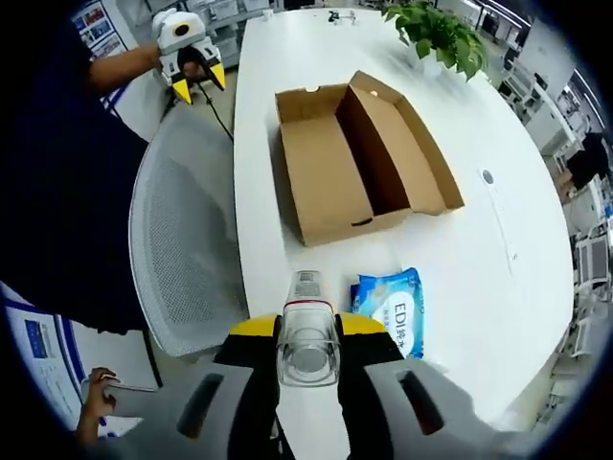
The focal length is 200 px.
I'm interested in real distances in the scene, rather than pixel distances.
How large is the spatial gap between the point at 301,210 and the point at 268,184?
8.5cm

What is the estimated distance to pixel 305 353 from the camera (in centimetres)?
6.9

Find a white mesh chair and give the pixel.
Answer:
(182,240)

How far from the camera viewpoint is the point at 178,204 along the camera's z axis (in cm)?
29.0

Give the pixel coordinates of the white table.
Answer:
[287,48]

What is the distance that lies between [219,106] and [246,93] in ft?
4.781

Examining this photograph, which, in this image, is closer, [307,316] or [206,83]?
[307,316]

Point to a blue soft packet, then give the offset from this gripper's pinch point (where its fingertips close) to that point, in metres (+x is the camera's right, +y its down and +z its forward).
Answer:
(395, 309), offset (0.115, 0.064, 0.126)

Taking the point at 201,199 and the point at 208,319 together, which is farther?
the point at 201,199

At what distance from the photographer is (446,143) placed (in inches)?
14.91

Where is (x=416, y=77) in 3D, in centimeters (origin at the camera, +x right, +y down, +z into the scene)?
(36.7, -50.5, 46.6)

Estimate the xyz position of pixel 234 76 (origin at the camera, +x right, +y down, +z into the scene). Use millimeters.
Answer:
(-822, -1689, 1690)

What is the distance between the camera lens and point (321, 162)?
376 millimetres

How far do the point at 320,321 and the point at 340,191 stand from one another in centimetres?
29.4

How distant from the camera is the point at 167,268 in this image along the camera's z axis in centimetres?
23.1

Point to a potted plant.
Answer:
(436, 34)

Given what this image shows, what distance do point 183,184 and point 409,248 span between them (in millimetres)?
415

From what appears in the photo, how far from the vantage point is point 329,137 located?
1.290 feet

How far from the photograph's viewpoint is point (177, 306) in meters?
0.213

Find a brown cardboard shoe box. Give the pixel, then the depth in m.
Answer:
(326,182), 0.362 m

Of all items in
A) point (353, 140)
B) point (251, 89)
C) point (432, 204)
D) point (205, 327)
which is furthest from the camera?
point (251, 89)

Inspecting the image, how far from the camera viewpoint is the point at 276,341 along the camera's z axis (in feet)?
0.255
